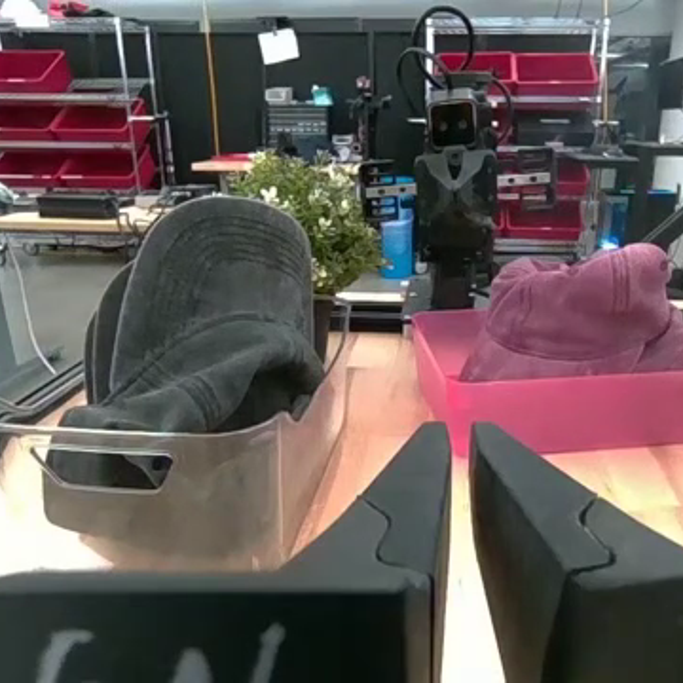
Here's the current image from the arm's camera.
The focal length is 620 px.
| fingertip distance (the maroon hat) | 40.6 centimetres |
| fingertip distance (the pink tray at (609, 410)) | 43.1 centimetres |
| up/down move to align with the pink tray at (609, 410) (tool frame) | 16.8 centimetres down |
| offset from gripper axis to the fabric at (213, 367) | 12.0 centimetres left, then 7.4 centimetres down |
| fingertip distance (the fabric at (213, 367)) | 26.7 centimetres |
